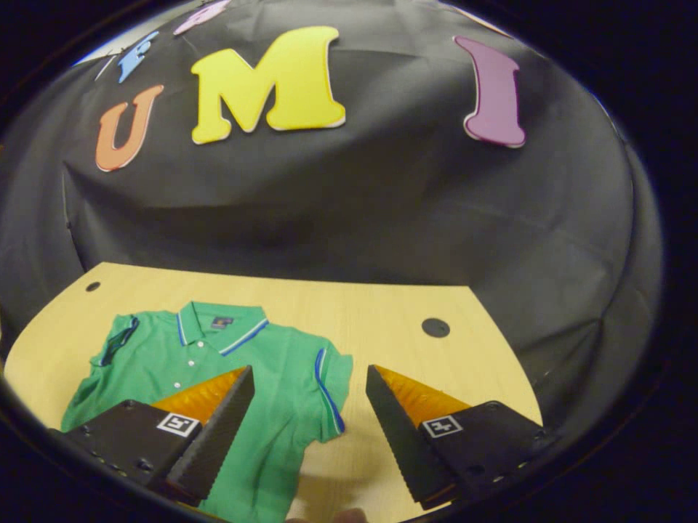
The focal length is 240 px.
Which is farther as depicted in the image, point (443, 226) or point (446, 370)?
point (443, 226)

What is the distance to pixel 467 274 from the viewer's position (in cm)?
50.5

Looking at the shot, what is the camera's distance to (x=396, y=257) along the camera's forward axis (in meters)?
0.498

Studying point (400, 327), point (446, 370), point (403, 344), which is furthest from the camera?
point (400, 327)

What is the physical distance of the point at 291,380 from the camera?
0.264 meters

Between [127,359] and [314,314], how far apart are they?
35.1 centimetres

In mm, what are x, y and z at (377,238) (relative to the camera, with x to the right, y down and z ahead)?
(60, -53, 478)

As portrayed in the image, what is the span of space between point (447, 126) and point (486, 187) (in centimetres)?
15.3

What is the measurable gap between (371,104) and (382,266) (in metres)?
0.378

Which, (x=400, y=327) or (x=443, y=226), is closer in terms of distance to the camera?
(x=400, y=327)

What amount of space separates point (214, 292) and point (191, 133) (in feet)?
1.361

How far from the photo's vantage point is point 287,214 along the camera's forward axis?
1.494 feet

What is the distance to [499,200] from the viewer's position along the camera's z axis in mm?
393

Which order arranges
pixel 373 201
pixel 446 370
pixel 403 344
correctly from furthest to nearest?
pixel 373 201 → pixel 403 344 → pixel 446 370

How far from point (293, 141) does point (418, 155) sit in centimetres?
23.0

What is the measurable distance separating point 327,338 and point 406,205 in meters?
0.309

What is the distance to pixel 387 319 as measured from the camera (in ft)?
1.313

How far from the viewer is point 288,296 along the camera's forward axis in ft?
1.450

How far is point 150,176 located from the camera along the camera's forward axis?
38.6cm

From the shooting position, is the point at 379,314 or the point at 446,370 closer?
the point at 446,370

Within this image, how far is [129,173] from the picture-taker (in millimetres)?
369

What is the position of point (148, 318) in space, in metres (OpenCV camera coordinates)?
(-0.372, 0.122, 0.303)

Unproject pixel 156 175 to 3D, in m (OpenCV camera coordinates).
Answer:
(-0.461, -0.254, 0.388)
